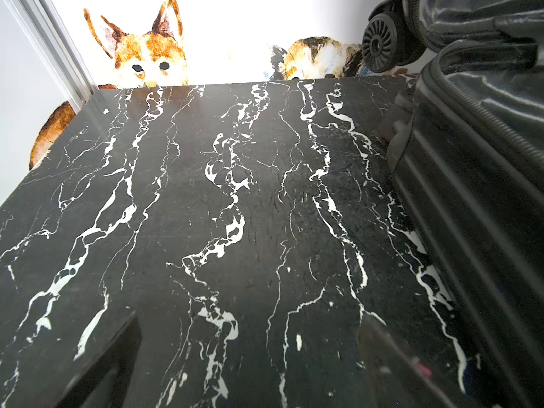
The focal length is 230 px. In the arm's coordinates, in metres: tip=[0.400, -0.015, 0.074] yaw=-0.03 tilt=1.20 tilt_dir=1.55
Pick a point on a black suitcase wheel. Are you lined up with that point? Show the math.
Black suitcase wheel: at (384, 37)
Where the gripper would land if lowered vertically: (255, 358)
Offset right in the image ≈ 0.141 m
Offset up in the image ≈ 0.248 m
Image right, in the arm's axes = (cos(yaw), sin(yaw)) = (cos(-0.03), sin(-0.03)) = (1.000, -0.030)
Image up, in the arm's axes = (-sin(yaw), cos(yaw)) = (0.030, 1.000)
Move = offset right × image right + offset up × image up = 0.141 × (1.000, -0.030) + 0.248 × (0.030, 1.000) = (0.148, 0.244) m
New position = tip + move = (0.400, -0.015) + (0.148, 0.244) = (0.548, 0.229) m
Length of the move = √(0.148² + 0.244²) = 0.285 m
Lined up (within 0.02 m)? 0.285 ≥ 0.02, so no
